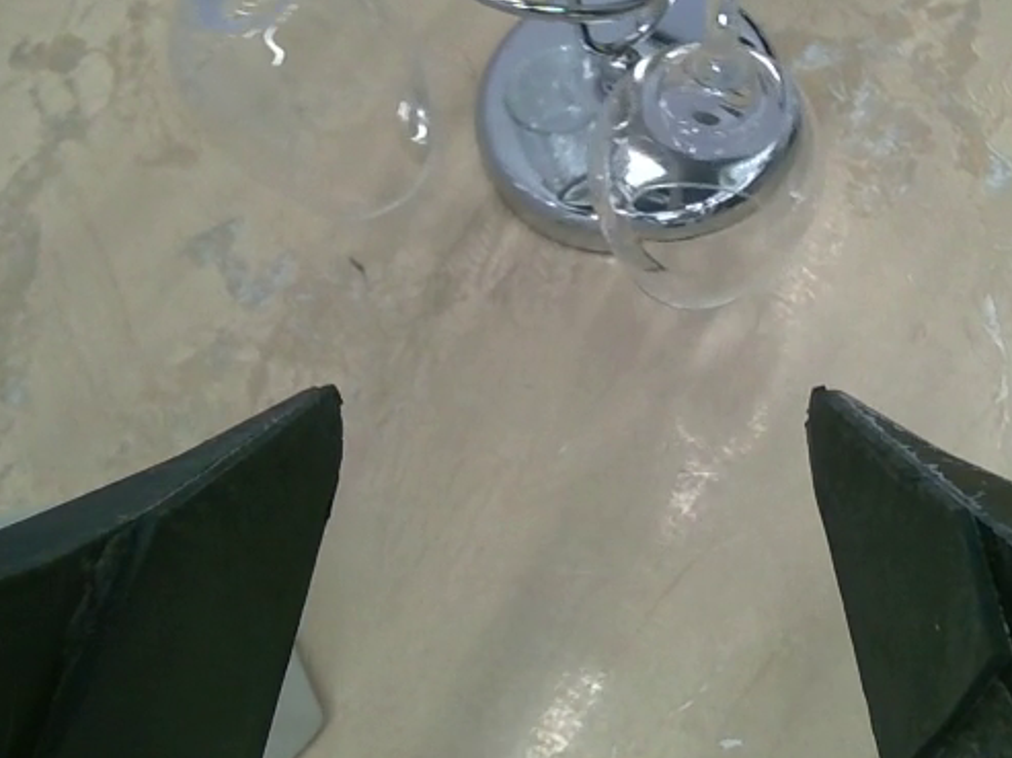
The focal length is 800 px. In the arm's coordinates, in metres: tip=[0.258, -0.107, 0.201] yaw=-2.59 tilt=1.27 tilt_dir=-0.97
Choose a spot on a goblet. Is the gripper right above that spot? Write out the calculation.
Goblet: at (296, 68)
Where the gripper would land: (666, 533)
Error right in the picture: about -0.109 m
Error up in the picture: about 0.139 m
Picture right, in the arm's axes = (cos(yaw), sin(yaw)) = (cos(-2.59), sin(-2.59)) = (-0.852, -0.524)
Picture up, in the arm's axes = (-sin(yaw), cos(yaw)) = (0.524, -0.852)
Move = error right * picture right + error up * picture up = -0.109 * (-0.852, -0.524) + 0.139 * (0.524, -0.852) = (0.166, -0.061) m
New position = tip + move = (0.258, -0.107) + (0.166, -0.061) = (0.424, -0.168) m
Distance to move = sqrt(0.166^2 + (-0.061)^2) = 0.177 m
Lined up (within 0.02 m)? 0.177 >= 0.02, so no
